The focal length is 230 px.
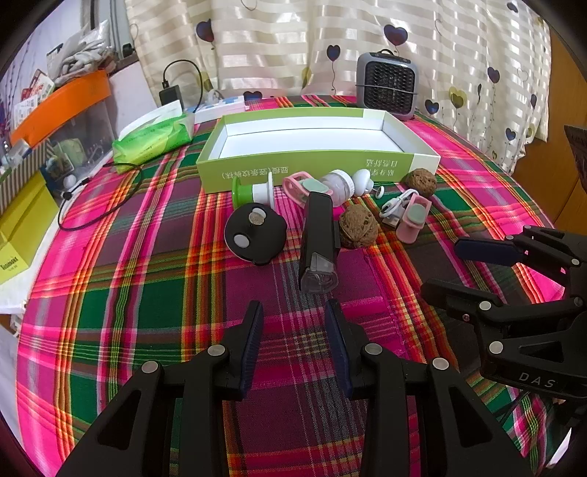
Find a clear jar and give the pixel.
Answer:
(339, 187)

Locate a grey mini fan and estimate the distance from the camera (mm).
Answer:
(387, 84), 303 mm

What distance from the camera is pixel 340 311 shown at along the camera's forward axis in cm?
10.3

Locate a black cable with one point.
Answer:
[115,209]

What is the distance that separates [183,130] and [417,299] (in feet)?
1.136

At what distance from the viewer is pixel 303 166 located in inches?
7.41

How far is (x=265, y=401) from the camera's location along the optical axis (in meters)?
0.095

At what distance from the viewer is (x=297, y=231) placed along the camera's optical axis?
168 millimetres

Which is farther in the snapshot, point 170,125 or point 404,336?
point 170,125

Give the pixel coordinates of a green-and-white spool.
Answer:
(253, 191)

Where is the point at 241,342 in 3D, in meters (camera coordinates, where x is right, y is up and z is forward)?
(-0.020, -0.037, 0.082)

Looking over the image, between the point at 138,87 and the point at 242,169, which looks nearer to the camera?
the point at 242,169

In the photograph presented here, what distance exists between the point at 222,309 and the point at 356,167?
16.3 cm

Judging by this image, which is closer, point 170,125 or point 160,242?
point 160,242

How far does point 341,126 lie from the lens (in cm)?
29.1

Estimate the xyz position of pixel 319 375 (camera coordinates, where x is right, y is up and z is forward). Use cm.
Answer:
(1.4, -6.6, 10.4)

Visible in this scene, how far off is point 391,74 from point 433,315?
0.402 m

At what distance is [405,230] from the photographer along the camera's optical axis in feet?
0.496

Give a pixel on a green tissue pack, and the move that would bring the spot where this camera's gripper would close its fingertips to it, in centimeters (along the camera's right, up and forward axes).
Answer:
[154,141], offset (-20.6, 19.4, 13.1)

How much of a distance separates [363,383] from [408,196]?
0.580ft

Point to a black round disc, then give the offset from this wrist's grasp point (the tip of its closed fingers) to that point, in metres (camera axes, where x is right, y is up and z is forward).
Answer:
[255, 233], offset (-0.025, 0.045, 0.016)

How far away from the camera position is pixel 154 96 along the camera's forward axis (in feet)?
1.238

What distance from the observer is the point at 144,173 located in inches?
9.85
